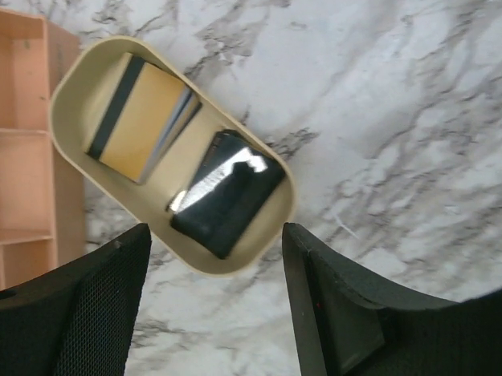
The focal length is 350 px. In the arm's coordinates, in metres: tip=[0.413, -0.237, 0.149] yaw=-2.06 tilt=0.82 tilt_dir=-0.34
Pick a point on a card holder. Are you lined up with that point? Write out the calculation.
Card holder: at (238, 177)
Where the gripper would land, going straight down: (245, 202)
Gap right in the image: about -0.006 m
Gap up in the image: about 0.020 m
Image right, in the arm's axes = (cos(yaw), sin(yaw)) = (cos(-2.06), sin(-2.06)) = (-0.470, -0.883)
Image up, in the arm's axes = (-sin(yaw), cos(yaw)) = (0.883, -0.470)
Move = gap right * image right + gap up * image up = -0.006 * (-0.470, -0.883) + 0.020 * (0.883, -0.470) = (0.020, -0.004) m
Goal = tip + move = (0.413, -0.237) + (0.020, -0.004) = (0.433, -0.241) m
Length of the move = sqrt(0.020^2 + (-0.004)^2) = 0.02040 m
Lined up (within 0.02 m)? 0.02040 >= 0.02, so no
